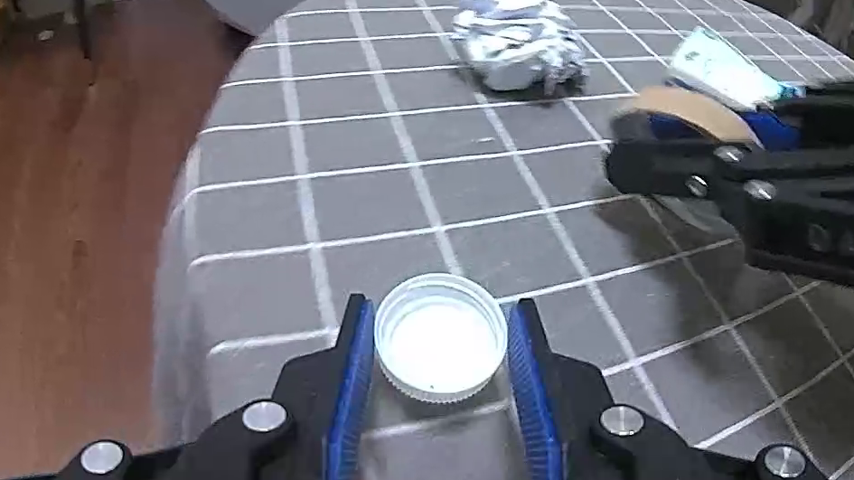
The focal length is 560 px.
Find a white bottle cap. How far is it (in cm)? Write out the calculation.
Position in the image: (441, 360)
Edge pixels: (441, 273), (441, 405)
Size in the image = 405 − 273 = 132 px
Real size ≈ 3.2 cm
Distance from the camera = focal length × real size ÷ size in the image = 560 × 3.2 ÷ 132 = 13.6 cm
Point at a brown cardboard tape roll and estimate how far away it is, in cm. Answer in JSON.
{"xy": [694, 107], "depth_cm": 16.6}
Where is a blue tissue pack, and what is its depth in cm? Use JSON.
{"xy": [716, 66], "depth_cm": 26.2}
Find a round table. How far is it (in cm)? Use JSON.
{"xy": [353, 162], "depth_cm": 20.3}
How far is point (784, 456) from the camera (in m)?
0.06
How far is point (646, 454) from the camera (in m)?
0.07
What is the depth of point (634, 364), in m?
0.15
